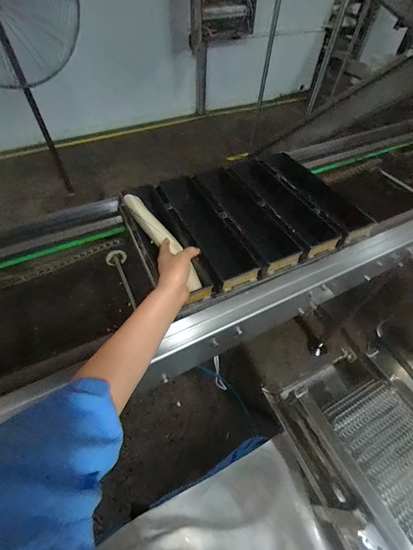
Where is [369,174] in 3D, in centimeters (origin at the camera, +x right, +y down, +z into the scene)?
(67.2, -41.3, 108.7)

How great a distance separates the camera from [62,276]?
2.598ft

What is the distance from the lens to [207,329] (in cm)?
54.3

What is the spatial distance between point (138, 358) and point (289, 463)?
0.487 m

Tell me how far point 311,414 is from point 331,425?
1.50 inches

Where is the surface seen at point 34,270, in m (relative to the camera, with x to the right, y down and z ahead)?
(-0.460, -0.013, 0.704)

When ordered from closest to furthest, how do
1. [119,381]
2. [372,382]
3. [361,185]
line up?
[119,381] → [372,382] → [361,185]

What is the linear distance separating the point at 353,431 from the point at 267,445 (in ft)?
0.706

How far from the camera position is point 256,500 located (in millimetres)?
514

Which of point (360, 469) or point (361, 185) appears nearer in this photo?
point (360, 469)

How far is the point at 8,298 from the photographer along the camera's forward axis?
71.1cm

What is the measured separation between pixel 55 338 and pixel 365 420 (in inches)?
35.42

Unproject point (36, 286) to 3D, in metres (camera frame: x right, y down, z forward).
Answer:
(-0.490, 0.033, 0.759)

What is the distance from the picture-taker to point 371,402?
1.682 feet

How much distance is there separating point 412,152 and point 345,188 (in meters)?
0.356

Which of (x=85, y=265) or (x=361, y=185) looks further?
(x=361, y=185)

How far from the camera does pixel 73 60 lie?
1.407 m

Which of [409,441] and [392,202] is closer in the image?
[409,441]

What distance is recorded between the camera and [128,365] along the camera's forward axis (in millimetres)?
385

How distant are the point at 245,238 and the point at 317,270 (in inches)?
7.61

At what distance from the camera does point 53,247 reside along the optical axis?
0.684m

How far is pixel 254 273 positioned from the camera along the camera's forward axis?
553 millimetres

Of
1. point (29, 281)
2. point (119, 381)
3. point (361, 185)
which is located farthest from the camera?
point (361, 185)
